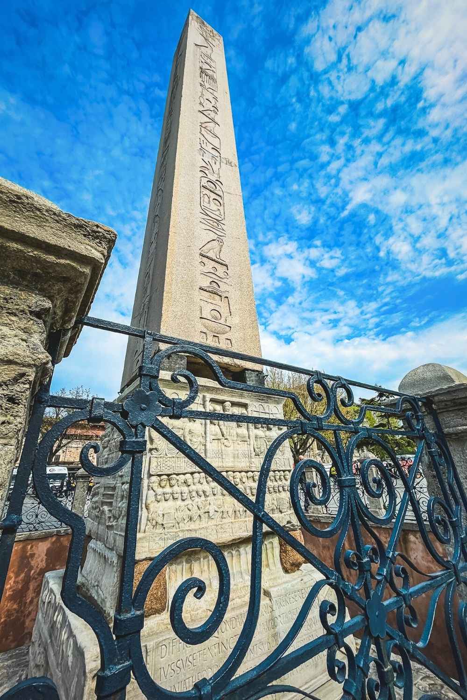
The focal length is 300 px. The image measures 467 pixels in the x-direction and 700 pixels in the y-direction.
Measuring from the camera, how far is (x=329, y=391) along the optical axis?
157 centimetres

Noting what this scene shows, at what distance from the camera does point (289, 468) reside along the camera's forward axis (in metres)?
3.08

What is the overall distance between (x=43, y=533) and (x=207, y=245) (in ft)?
16.2

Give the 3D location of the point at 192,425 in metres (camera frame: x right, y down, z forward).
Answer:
(-0.36, 0.67, 2.65)

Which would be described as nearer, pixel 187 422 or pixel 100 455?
pixel 187 422

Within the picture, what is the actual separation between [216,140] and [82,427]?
14670 mm

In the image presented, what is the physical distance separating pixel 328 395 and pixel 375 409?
504 millimetres

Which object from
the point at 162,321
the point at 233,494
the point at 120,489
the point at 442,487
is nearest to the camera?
the point at 233,494

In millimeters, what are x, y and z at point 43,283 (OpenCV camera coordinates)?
(-578, -201, 909)

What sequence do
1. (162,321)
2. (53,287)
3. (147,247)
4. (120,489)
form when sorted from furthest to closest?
(147,247), (162,321), (120,489), (53,287)

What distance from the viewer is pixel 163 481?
2.32m

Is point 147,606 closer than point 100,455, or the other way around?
point 147,606

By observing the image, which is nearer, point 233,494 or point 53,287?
point 53,287

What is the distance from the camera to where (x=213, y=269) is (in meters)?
3.71

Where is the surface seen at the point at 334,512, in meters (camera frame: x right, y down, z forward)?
(2.68, 4.31, 7.92)

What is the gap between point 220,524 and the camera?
96.9 inches

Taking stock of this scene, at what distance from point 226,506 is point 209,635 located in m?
1.75

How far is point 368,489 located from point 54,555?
5.20 metres

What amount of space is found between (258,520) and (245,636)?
34 cm

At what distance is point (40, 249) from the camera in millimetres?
874

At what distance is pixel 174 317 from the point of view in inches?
121

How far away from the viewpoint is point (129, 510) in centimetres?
92

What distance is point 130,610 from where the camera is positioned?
85cm
